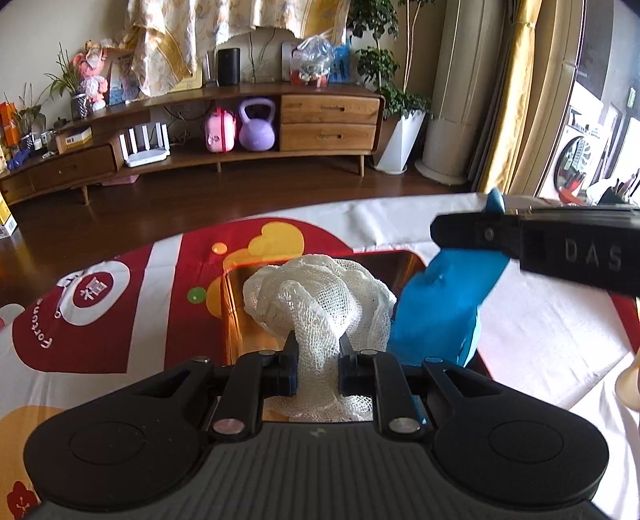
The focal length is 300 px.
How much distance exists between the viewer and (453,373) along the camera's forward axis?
0.09m

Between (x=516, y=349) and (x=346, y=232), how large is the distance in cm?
25.3

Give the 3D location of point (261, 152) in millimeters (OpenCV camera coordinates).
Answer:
(-263, -544, 1347)

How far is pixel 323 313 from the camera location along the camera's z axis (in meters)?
0.12

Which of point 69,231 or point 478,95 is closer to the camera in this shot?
point 69,231

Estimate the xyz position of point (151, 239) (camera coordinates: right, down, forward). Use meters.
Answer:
(-0.674, -0.110, 1.090)

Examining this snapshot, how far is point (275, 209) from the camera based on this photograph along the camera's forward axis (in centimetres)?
128.3

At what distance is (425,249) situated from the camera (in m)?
0.37

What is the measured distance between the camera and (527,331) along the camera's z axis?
0.28 meters

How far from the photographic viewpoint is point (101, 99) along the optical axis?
3.561ft

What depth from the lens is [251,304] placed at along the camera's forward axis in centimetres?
14.8

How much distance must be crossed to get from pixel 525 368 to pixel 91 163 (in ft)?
5.47

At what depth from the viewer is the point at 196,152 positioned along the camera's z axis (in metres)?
1.33

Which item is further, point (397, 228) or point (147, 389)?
point (397, 228)

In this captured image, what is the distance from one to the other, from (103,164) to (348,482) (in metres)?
1.58

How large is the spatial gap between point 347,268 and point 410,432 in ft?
0.36

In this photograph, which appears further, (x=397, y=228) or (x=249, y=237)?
(x=397, y=228)
